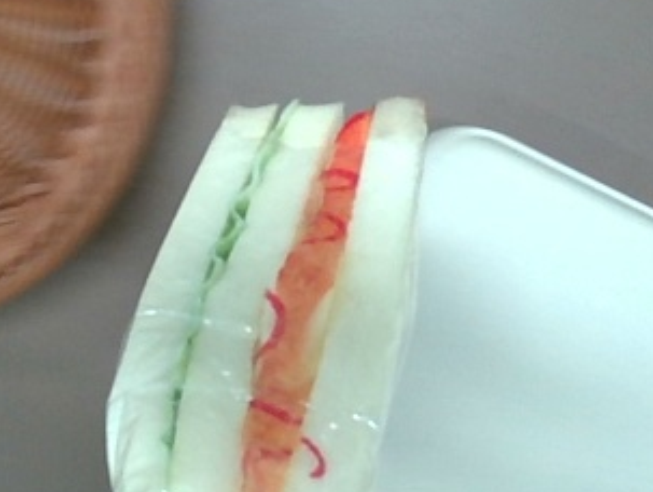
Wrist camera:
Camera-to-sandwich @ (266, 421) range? The sandwich @ (266, 421) sits about 14.2 cm away.
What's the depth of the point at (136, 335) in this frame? About 15.3 cm from the camera.
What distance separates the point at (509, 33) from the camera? Roughly 40.2 cm from the viewpoint.
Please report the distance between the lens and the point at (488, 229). The depth is 41.6 cm.
